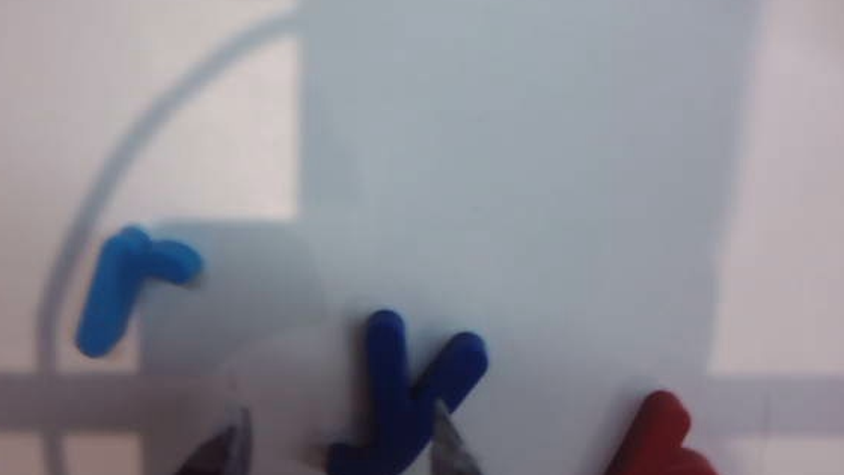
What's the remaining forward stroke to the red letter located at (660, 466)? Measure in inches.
0.6 inches
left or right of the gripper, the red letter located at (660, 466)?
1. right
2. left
1
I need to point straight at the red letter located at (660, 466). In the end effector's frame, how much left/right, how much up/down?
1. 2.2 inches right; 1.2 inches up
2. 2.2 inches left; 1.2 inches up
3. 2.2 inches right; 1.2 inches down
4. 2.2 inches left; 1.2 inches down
3
